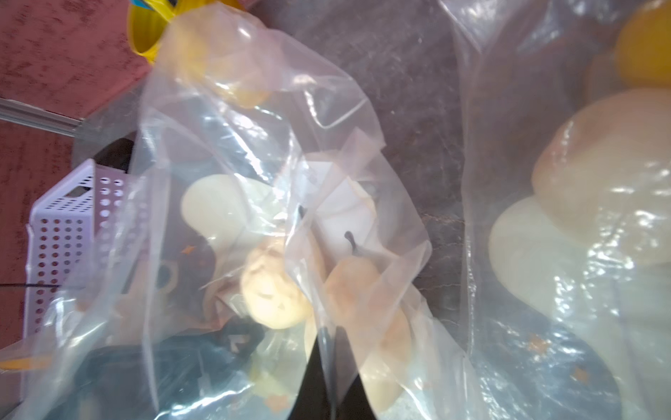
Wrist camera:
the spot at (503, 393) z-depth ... 0.169 meters
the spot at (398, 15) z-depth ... 0.224 meters
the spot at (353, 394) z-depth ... 0.064 meters
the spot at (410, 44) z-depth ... 0.217 meters
